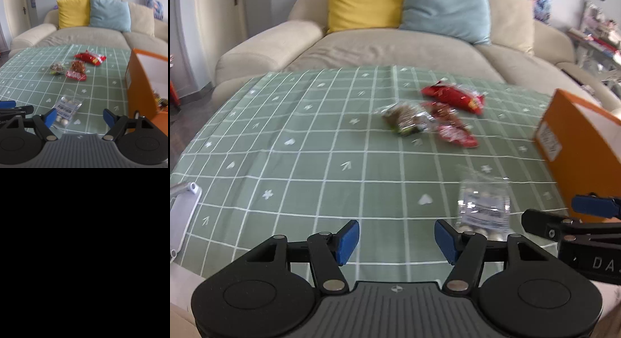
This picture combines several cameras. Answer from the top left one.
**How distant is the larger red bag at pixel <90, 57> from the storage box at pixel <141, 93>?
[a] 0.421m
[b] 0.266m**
b

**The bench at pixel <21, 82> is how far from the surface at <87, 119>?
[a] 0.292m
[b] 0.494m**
a

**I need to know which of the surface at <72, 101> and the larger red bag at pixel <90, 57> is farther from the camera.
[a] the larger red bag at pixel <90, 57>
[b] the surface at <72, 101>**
a

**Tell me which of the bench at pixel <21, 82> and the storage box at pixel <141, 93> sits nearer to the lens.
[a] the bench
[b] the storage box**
b

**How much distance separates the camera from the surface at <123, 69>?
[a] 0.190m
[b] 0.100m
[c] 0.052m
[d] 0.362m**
d

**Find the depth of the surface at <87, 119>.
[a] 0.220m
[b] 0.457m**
a

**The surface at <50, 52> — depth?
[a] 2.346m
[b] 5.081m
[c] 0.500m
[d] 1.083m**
c

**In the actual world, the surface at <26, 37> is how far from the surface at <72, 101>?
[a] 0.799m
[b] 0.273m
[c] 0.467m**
a

